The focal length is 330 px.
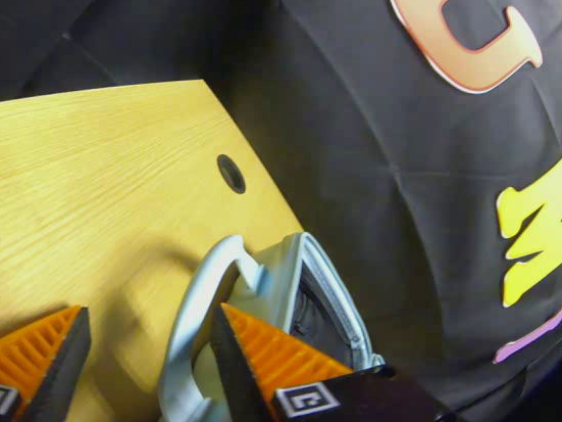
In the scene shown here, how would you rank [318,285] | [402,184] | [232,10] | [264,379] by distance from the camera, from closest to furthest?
1. [264,379]
2. [318,285]
3. [232,10]
4. [402,184]

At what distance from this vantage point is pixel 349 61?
394 mm

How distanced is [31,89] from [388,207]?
643 millimetres

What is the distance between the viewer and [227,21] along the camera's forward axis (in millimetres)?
376

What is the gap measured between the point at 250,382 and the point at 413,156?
44.2 cm

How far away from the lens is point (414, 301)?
0.58 metres

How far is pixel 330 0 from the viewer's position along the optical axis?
351mm

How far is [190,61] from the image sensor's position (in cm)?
41.2

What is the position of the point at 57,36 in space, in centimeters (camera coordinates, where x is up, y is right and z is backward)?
(27.9, -29.1, -30.7)

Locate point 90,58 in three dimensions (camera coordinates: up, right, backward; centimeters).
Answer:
(27.6, -28.5, -39.2)

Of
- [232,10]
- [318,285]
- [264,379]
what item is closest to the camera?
[264,379]

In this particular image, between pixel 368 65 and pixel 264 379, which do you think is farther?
pixel 368 65

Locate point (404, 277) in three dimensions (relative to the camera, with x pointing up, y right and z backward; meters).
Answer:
(-0.137, 0.234, -0.554)

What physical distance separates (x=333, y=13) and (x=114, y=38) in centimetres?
32.9

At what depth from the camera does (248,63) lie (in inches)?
16.07

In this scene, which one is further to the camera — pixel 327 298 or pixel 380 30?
pixel 380 30

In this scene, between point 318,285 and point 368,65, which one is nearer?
point 318,285

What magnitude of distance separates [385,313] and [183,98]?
56.3cm

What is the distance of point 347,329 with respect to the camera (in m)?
0.31

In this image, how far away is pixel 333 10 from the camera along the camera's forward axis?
1.178ft

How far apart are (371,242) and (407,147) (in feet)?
0.59

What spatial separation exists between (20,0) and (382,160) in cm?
55.6

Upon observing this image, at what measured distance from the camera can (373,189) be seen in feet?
1.58
